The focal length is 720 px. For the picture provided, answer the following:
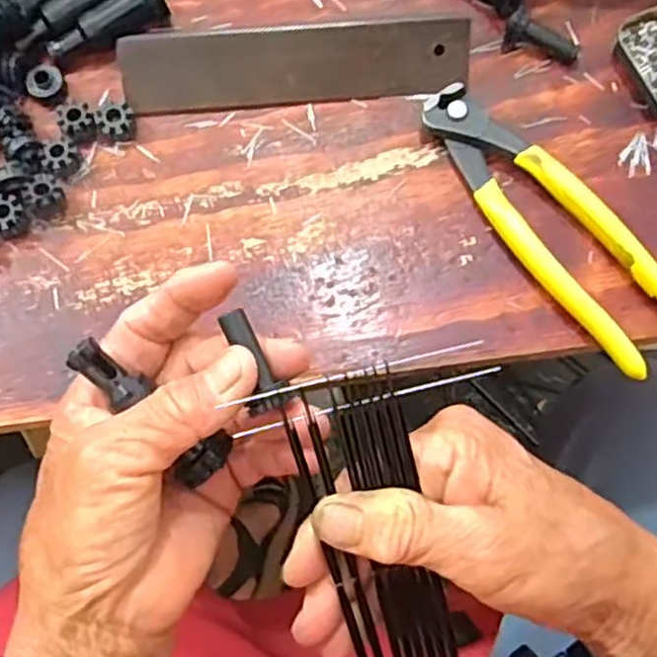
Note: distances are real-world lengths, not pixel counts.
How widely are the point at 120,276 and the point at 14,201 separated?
0.062 metres

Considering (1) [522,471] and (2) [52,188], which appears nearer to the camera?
(1) [522,471]

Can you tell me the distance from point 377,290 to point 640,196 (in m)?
0.140

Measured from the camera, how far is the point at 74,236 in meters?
0.359

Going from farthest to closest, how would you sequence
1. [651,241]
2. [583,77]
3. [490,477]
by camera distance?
[583,77]
[651,241]
[490,477]

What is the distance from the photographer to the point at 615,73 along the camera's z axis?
38.3 centimetres

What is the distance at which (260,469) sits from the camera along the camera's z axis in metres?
0.286

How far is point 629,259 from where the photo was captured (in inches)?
13.46

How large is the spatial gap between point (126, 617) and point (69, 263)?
0.599ft

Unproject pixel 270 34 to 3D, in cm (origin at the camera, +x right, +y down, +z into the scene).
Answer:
(-2.9, -14.3, 35.9)

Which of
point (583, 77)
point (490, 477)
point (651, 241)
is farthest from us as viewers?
point (583, 77)

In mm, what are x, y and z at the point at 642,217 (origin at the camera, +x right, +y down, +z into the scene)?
(154, -54, 355)

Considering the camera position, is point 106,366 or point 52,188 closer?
point 106,366

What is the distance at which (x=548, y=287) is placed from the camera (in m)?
0.341

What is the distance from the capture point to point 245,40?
0.361m

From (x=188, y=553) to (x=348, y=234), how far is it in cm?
17.2

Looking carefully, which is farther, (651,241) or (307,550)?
(651,241)

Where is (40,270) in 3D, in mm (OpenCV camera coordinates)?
(-141, -28, 353)

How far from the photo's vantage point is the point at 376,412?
0.822 ft

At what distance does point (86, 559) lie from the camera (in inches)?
9.00

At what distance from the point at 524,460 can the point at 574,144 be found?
191 mm

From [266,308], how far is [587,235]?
16.1 centimetres

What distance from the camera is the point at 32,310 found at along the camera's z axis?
347 mm
